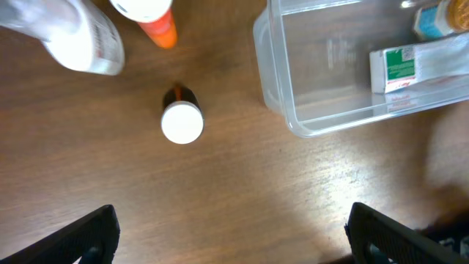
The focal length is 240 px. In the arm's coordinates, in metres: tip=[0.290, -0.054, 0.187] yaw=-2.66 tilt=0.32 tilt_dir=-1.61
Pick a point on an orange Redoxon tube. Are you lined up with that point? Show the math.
Orange Redoxon tube: at (149, 12)
Spot straight below the gripper: (207, 131)
Gap right in the picture ≈ -0.039 m
Gap up in the picture ≈ 0.092 m
Picture right, in the arm's axes = (cos(yaw), sin(yaw)) = (cos(-2.66), sin(-2.66)) = (-0.886, -0.463)
Picture up, in the arm's axes = (-sin(yaw), cos(yaw)) = (0.463, -0.886)
Move = gap right × picture right + gap up × picture up = -0.039 × (-0.886, -0.463) + 0.092 × (0.463, -0.886) = (0.077, -0.063) m
New position = tip + move = (0.290, -0.054) + (0.077, -0.063) = (0.367, -0.117) m
Length of the move = √(0.077² + (-0.063)²) = 0.099 m
Lined up (within 0.02 m)? 0.099 ≥ 0.02, so no
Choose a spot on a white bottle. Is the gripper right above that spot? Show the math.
White bottle: at (75, 31)
Spot straight below the gripper: (207, 131)
Gap right in the picture ≈ -0.091 m
Gap up in the picture ≈ 0.087 m
Picture right, in the arm's axes = (cos(yaw), sin(yaw)) = (cos(-2.66), sin(-2.66)) = (-0.886, -0.463)
Picture up, in the arm's axes = (-sin(yaw), cos(yaw)) = (0.463, -0.886)
Move = gap right × picture right + gap up × picture up = -0.091 × (-0.886, -0.463) + 0.087 × (0.463, -0.886) = (0.121, -0.035) m
New position = tip + move = (0.290, -0.054) + (0.121, -0.035) = (0.411, -0.089) m
Length of the move = √(0.121² + (-0.035)²) = 0.126 m
Lined up (within 0.02 m)? 0.126 ≥ 0.02, so no
